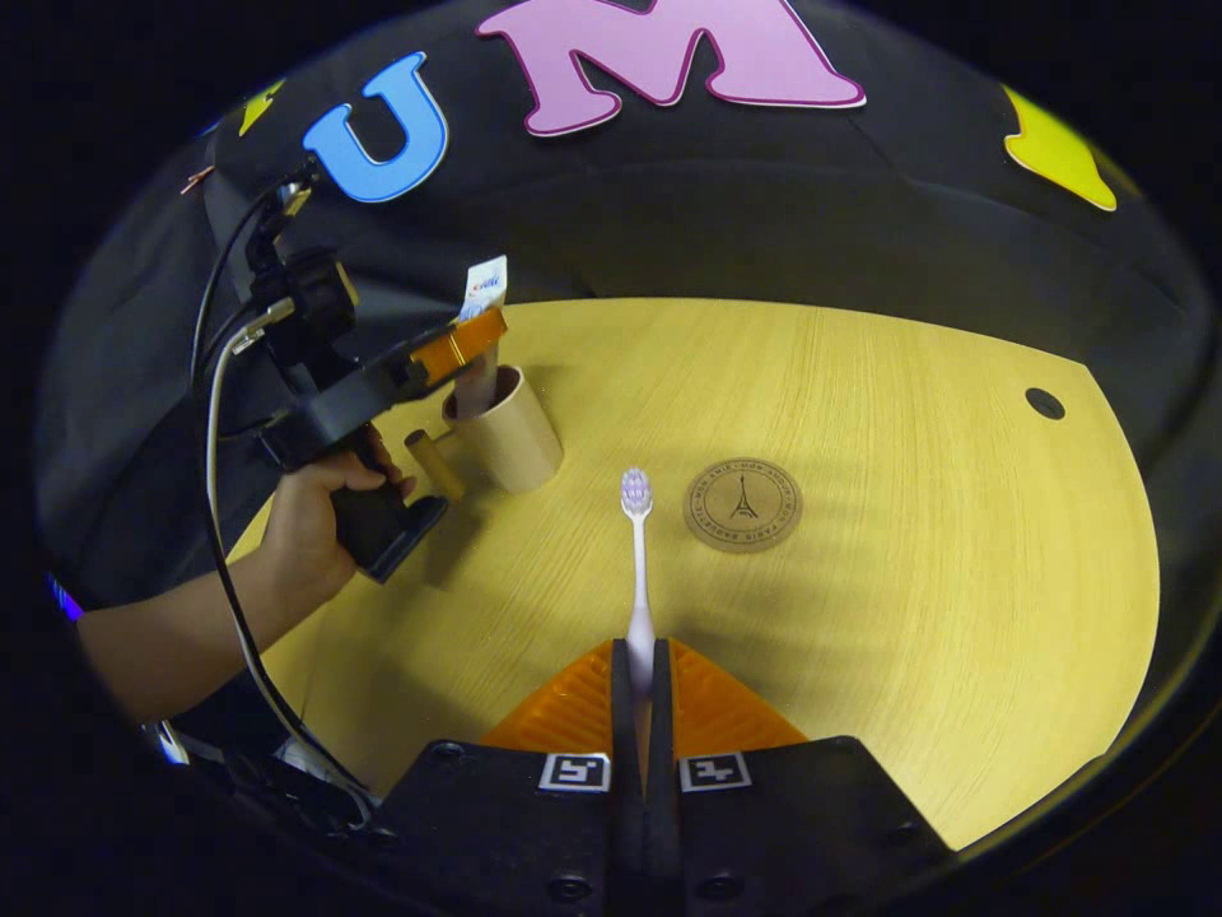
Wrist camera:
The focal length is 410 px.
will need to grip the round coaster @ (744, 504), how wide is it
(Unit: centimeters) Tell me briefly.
The real-world width of the round coaster @ (744, 504) is close to 9.3 cm.
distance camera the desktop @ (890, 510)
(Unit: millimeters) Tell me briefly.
The range from the camera to the desktop @ (890, 510) is 266 mm.
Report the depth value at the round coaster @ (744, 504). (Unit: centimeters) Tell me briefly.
From the lens, the round coaster @ (744, 504) is about 30.8 cm away.
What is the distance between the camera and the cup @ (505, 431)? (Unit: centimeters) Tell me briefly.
Measured from the camera, the cup @ (505, 431) is 32.6 cm away.
